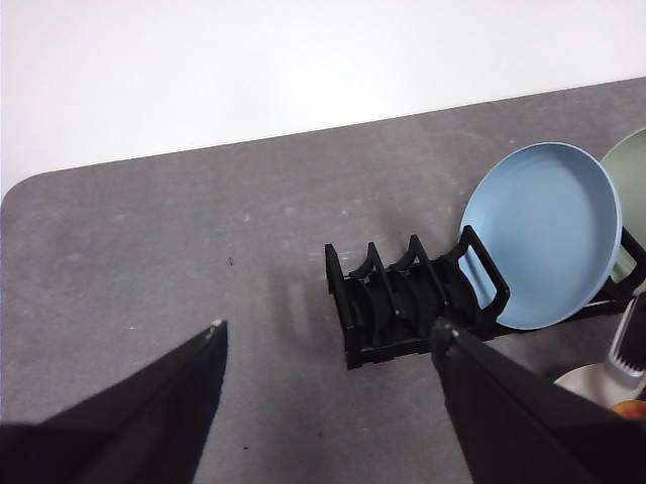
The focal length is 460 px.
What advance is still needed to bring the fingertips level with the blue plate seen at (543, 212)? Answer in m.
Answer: Something like 0.368m.
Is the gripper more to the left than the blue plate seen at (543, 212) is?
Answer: Yes
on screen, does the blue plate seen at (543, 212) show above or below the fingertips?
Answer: The blue plate seen at (543, 212) appears above the fingertips in the frame.
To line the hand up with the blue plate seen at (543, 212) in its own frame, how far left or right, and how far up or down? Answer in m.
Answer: The gripper should go 0.232m right and 0.073m down.
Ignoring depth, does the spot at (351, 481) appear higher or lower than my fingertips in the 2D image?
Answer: In the 2D image, the spot at (351, 481) appears lower than the fingertips.
